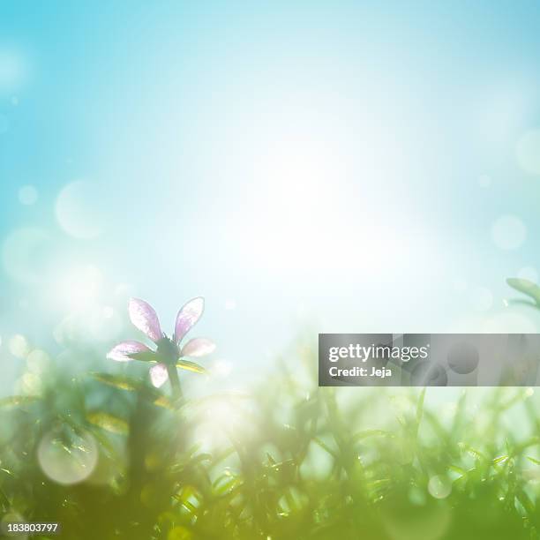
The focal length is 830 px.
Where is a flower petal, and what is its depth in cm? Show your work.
Location: (188, 317)
Endpoints: (175, 341), (200, 296)
Apparent size = sqrt((200 - 175)**2 + (341 - 296)**2) = 51 px
Physical size ~ 1.3 cm
Depth = focal length * physical size / apparent size = 830 * 1.3 / 51 = 21.2 cm
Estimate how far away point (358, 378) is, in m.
0.199
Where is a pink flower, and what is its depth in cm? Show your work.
Location: (162, 341)
Endpoints: (108, 351), (210, 340)
Apparent size = sqrt((210 - 108)**2 + (351 - 340)**2) = 103 px
Physical size ~ 2.5 cm
Depth = focal length * physical size / apparent size = 830 * 2.5 / 103 = 20.1 cm
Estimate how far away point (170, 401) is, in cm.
18.2
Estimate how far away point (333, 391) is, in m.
0.193
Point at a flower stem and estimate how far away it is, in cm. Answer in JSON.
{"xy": [174, 382], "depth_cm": 19.3}
